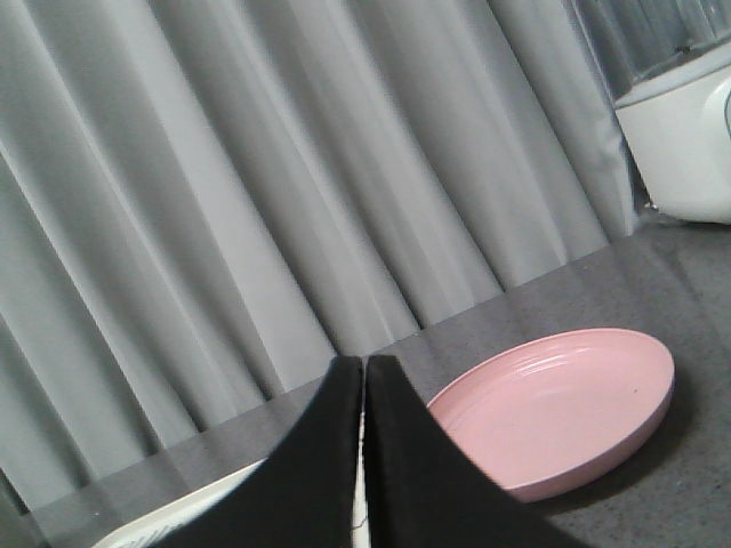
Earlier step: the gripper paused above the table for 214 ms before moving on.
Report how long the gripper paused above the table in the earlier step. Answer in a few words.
214 ms
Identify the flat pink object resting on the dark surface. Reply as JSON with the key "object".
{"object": "plate"}
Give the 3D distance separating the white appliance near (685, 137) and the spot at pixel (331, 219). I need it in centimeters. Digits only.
44.4
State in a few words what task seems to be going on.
Possibly handling tableware; unclear
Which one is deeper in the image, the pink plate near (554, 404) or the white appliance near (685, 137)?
white appliance
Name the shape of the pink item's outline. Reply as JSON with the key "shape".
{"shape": "round"}
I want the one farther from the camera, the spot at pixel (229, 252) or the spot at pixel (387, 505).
spot at pixel (229, 252)
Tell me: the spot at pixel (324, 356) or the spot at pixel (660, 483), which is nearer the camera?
spot at pixel (660, 483)
